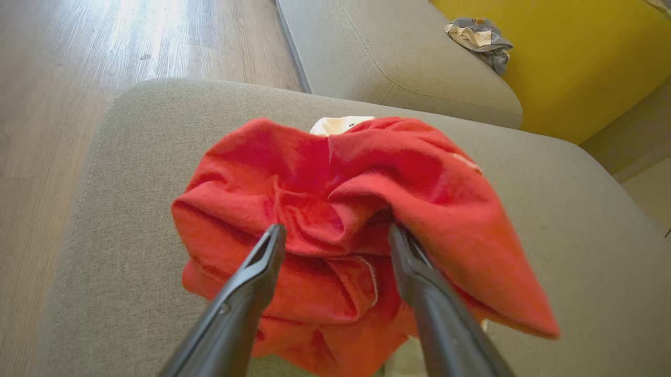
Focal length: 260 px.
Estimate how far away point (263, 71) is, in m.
0.954
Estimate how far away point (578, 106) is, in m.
0.674
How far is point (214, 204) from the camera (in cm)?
11.6
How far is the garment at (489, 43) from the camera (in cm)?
71.3
